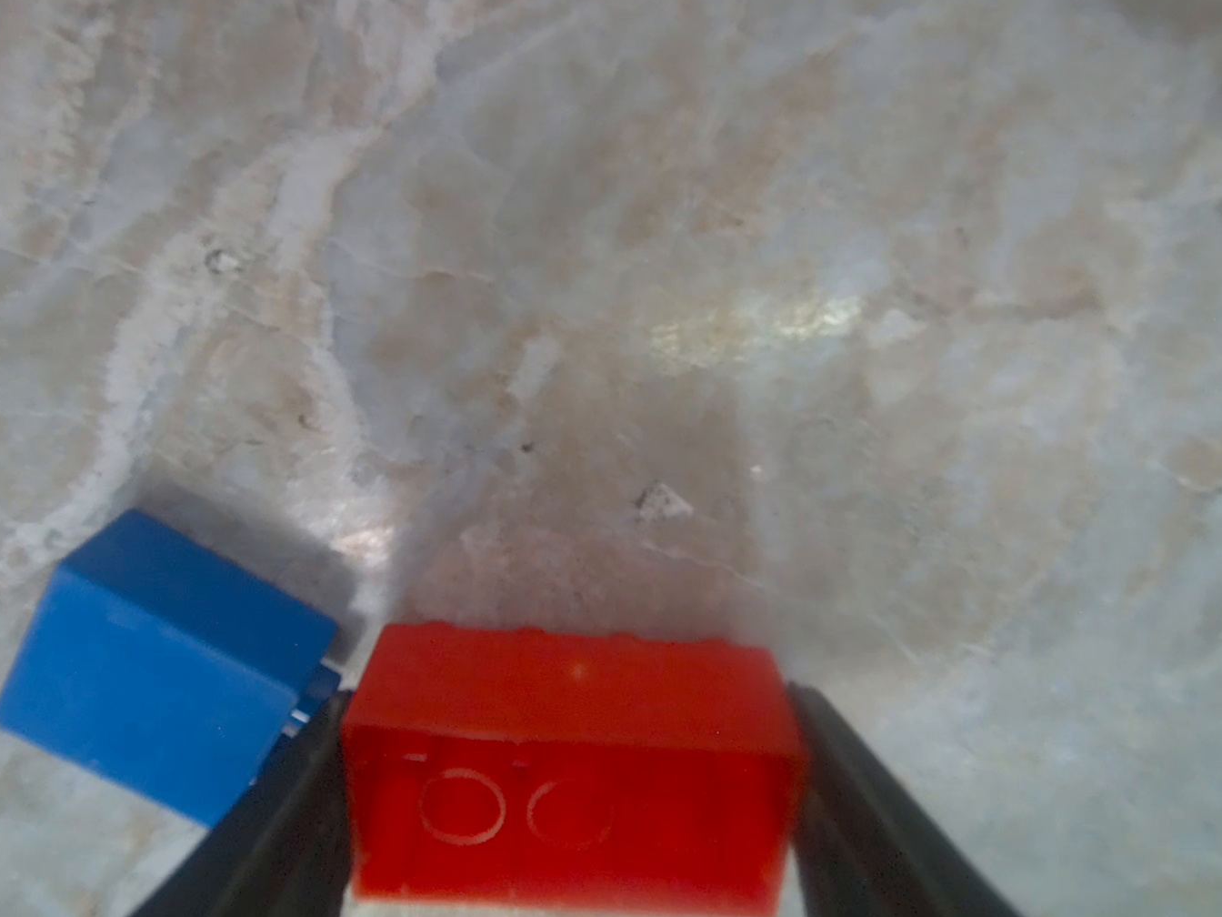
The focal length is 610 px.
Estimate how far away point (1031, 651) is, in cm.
10.7
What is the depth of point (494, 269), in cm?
8.9
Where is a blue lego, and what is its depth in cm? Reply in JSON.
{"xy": [167, 664], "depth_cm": 9.1}
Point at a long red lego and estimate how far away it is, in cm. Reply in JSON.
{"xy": [567, 770], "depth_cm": 8.1}
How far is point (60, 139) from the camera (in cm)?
8.4
